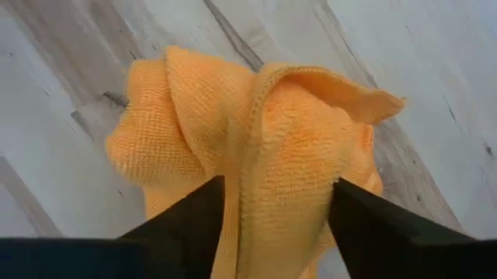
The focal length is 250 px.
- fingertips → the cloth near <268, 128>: 2.8 centimeters
